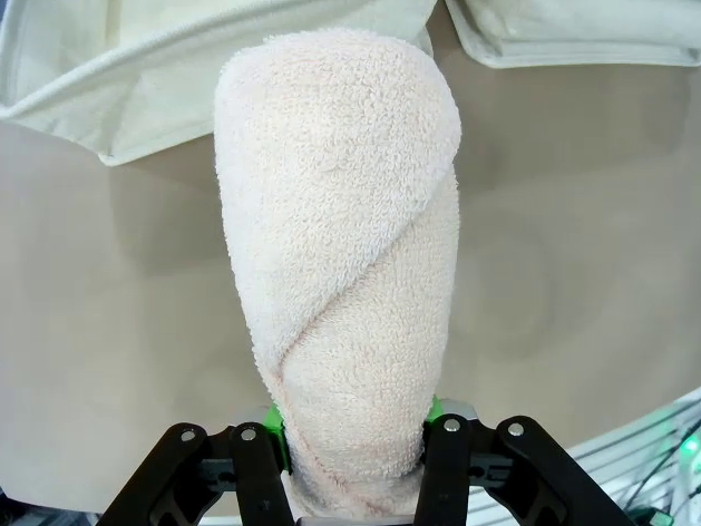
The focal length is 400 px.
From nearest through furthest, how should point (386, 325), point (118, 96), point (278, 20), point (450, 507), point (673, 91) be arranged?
point (450, 507), point (386, 325), point (278, 20), point (118, 96), point (673, 91)

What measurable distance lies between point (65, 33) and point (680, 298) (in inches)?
21.73

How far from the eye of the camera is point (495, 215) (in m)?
0.271

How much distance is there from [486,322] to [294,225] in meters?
0.219

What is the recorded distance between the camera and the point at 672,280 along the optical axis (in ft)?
0.885

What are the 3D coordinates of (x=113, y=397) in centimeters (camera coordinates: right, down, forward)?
(-20.4, 11.4, 29.1)

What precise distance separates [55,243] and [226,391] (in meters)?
0.206

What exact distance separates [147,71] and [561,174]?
284mm

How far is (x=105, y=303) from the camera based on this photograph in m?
0.291

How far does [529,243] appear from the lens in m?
0.271

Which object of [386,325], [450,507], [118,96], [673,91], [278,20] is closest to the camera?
[450,507]

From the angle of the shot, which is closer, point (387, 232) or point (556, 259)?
point (387, 232)

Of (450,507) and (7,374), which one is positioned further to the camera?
(7,374)

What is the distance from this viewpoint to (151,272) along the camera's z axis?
0.289m

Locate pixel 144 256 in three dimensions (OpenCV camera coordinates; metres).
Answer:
(-0.162, -0.005, 0.289)

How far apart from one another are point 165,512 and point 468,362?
233 mm

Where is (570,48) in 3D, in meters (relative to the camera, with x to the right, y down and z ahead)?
(0.168, -0.165, 0.247)

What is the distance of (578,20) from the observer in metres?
0.204

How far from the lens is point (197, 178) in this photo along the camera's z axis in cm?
28.7

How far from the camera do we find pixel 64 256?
293 millimetres

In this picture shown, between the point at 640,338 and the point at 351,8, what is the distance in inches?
12.63

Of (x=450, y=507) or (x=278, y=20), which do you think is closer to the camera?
(x=450, y=507)

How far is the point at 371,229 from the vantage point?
0.088 m
